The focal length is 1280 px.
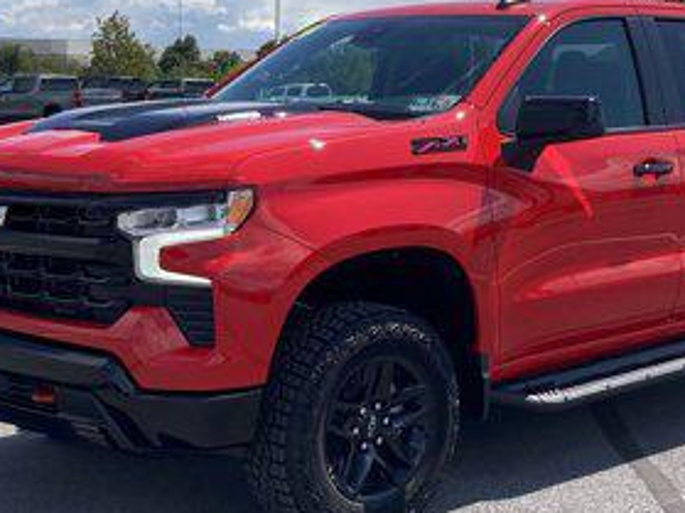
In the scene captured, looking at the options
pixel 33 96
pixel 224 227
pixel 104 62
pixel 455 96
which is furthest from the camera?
pixel 104 62

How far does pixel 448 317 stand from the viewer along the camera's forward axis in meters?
4.82

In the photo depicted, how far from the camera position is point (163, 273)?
4019 millimetres

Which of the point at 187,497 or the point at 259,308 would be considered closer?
the point at 259,308

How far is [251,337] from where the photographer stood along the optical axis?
13.5 ft

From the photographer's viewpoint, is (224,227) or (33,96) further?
(33,96)

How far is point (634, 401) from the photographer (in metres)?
6.46

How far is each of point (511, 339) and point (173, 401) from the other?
1.41 meters

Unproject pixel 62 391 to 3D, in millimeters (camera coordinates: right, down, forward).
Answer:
(-881, 425, 4158)

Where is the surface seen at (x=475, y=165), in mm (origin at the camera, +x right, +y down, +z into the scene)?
(481, -330, 4615)

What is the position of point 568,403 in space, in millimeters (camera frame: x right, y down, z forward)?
(850, 554, 4793)

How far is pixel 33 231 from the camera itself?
431 centimetres

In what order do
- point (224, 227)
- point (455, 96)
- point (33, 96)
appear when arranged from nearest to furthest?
point (224, 227)
point (455, 96)
point (33, 96)

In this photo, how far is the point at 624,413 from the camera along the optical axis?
6.21 metres

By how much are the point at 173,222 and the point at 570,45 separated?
2044mm

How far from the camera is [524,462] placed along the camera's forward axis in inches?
213

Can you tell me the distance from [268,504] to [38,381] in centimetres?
85

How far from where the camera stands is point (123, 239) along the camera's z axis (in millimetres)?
4068

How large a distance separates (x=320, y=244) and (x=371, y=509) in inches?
37.9

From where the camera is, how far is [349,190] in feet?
14.0

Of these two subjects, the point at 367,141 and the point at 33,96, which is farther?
the point at 33,96

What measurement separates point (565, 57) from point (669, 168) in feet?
2.14

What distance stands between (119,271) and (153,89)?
33.3 metres
